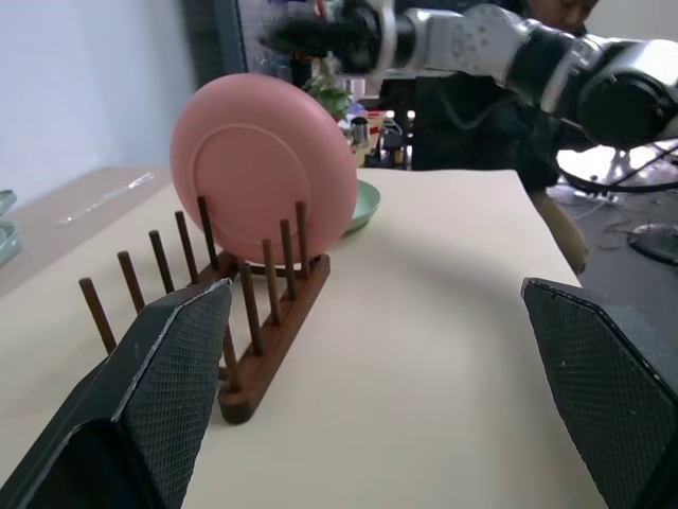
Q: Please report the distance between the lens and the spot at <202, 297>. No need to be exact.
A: Approximately 9 centimetres
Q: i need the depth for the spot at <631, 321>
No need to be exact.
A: Approximately 7 centimetres
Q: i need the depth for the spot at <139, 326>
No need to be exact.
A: Approximately 7 centimetres
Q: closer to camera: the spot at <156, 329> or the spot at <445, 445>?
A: The spot at <156, 329>
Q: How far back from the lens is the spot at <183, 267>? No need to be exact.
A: Approximately 46 centimetres
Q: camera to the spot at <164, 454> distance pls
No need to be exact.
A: Approximately 7 centimetres
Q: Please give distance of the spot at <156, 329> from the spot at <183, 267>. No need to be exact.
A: Approximately 42 centimetres
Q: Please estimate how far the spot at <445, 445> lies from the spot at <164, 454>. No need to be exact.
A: Approximately 23 centimetres
